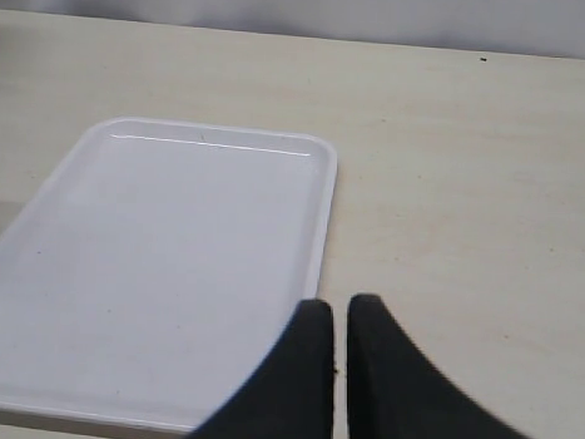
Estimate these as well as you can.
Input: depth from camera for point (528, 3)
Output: 63.1cm
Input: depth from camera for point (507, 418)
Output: 32.4cm
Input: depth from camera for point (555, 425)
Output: 32.1cm
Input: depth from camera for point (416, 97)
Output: 59.1cm
